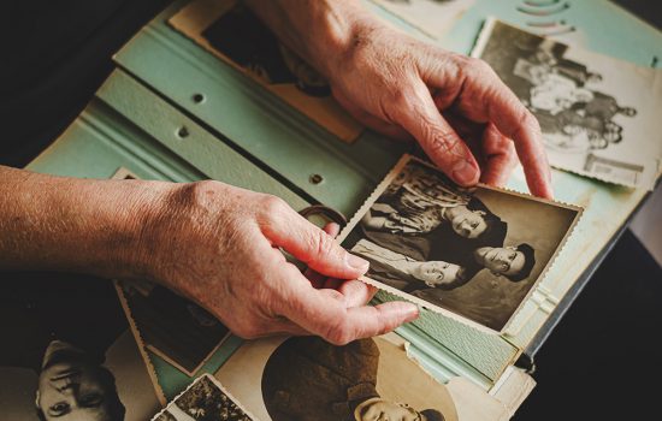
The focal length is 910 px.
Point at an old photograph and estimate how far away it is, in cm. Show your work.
Pixel: (457, 242)
Opposite edges: (347, 227), (551, 259)
Apparent size = √((551 - 347)² + (259 - 227)²) = 206 px
Physical size ≈ 12.3 cm
Distance from the camera = focal length · physical size / apparent size = 910 · 12.3 / 206 = 54.3 cm
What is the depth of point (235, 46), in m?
0.636
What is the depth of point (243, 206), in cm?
51.2
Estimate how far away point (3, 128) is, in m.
0.587
